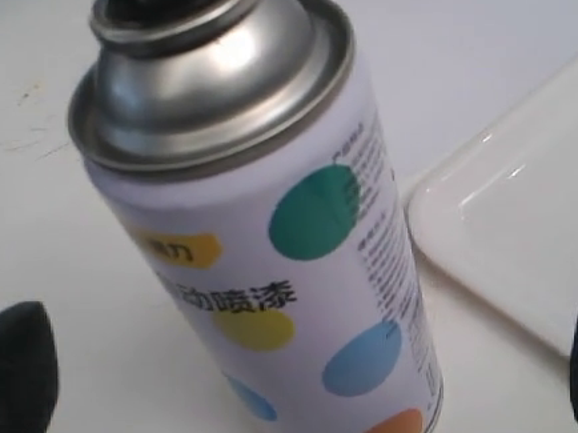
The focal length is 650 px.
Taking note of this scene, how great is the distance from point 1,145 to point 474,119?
0.266 meters

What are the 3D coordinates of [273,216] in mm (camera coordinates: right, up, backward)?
(-3, 0, -118)

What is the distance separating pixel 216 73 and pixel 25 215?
0.255 metres

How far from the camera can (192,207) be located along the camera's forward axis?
11.5 cm

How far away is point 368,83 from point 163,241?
5.0cm

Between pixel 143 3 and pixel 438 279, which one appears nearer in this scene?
pixel 143 3

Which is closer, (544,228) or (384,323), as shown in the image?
(384,323)

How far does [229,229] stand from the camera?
0.388 feet

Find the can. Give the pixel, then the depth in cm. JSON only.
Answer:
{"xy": [276, 268], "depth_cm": 12.7}

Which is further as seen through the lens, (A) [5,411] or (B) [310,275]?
(B) [310,275]

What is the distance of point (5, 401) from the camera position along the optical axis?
0.344 ft

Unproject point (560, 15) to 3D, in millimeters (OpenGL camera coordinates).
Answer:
(138, 102, -331)

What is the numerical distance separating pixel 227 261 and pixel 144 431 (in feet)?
0.436

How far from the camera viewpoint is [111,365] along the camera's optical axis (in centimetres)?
25.6

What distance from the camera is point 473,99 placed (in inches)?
11.99

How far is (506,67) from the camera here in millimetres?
314

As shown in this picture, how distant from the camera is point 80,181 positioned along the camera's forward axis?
342 millimetres

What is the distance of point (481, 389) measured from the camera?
209 mm
